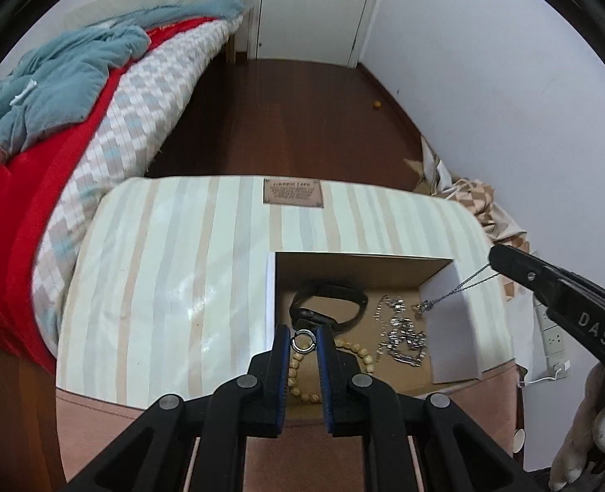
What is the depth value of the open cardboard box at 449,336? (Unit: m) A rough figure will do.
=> 0.21
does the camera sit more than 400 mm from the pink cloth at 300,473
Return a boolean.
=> false
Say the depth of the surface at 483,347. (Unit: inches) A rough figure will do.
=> 10
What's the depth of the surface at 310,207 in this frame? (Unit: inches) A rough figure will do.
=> 12
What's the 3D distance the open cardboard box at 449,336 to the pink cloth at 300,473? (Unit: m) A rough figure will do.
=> 0.20
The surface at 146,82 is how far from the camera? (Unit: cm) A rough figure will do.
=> 42
